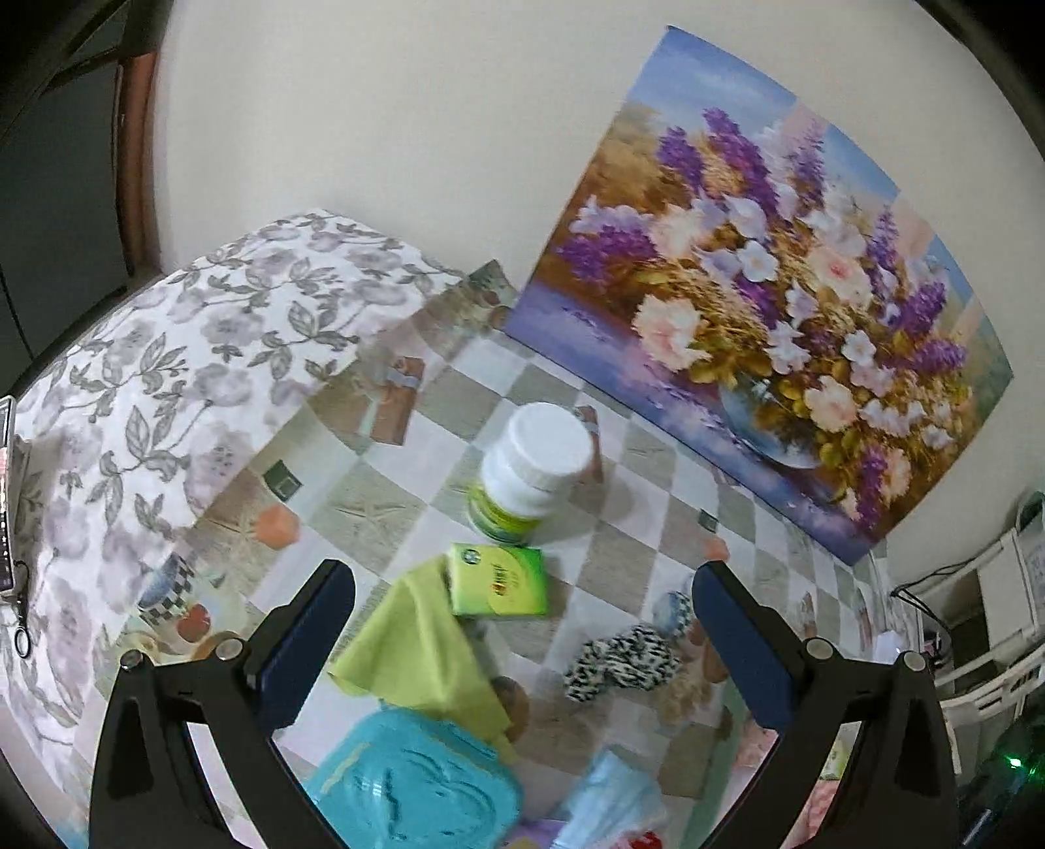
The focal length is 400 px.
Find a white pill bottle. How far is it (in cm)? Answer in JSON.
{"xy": [542, 452], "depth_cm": 21.6}
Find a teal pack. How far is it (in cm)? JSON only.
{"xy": [408, 779], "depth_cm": 11.4}
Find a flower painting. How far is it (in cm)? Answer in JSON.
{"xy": [735, 272], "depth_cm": 31.7}
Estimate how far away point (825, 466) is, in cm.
37.7
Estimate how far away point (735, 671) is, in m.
0.07
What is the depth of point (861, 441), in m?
0.34
